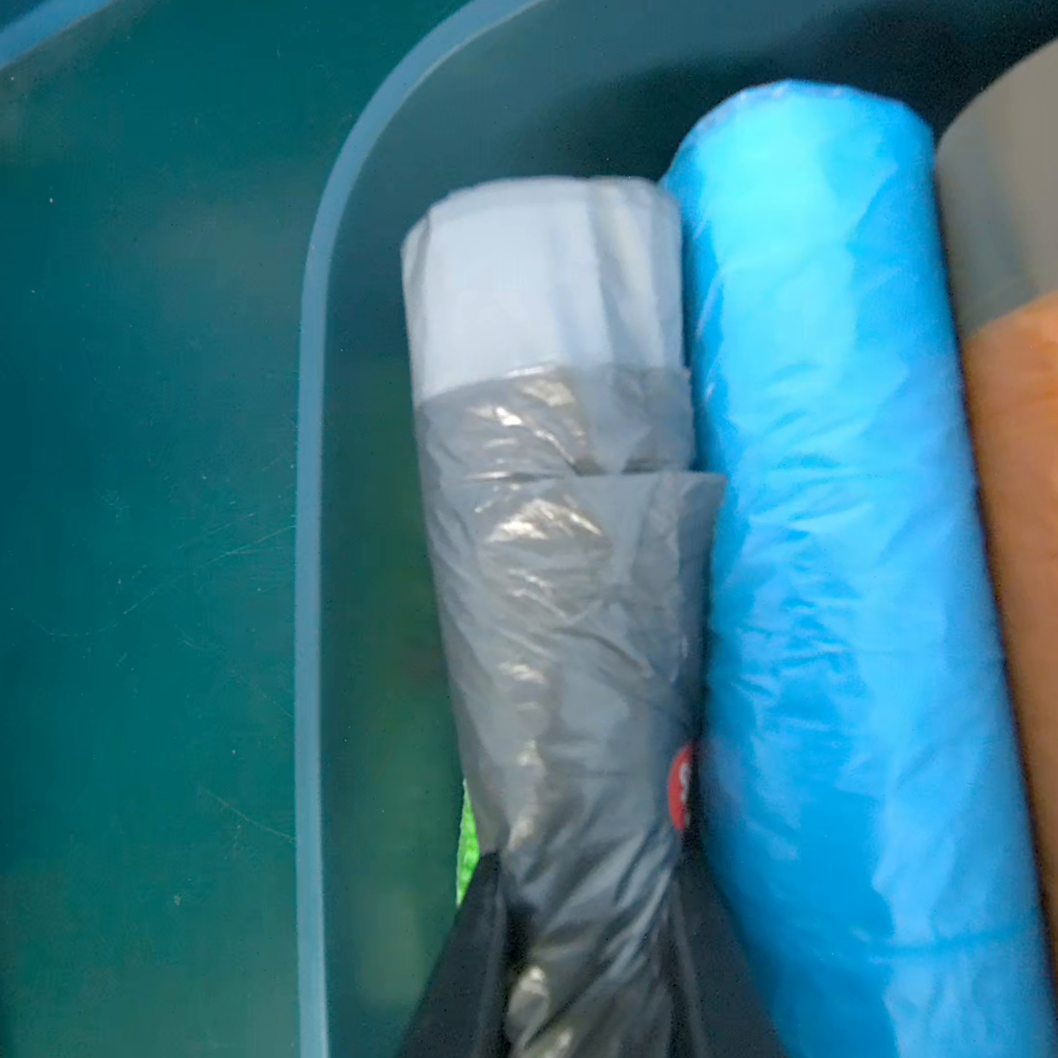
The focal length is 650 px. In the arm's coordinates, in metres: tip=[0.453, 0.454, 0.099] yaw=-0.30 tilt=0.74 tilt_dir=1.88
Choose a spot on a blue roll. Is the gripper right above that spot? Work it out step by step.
Blue roll: pixel (866, 813)
Spot straight below the gripper: (584, 910)
Gap right in the picture ≈ 0.038 m
Gap up in the picture ≈ 0.020 m
Picture right, in the arm's axes = (cos(yaw), sin(yaw)) = (cos(-0.30), sin(-0.30)) = (0.955, -0.296)
Picture up, in the arm's axes = (-sin(yaw), cos(yaw)) = (0.296, 0.955)
Move = gap right × picture right + gap up × picture up = 0.038 × (0.955, -0.296) + 0.020 × (0.296, 0.955) = (0.042, 0.008) m
Goal = tip + move = (0.453, 0.454) + (0.042, 0.008) = (0.495, 0.462) m
Length of the move = √(0.042² + 0.008²) = 0.043 m
Lined up (within 0.02 m)? 0.043 ≥ 0.02, so no
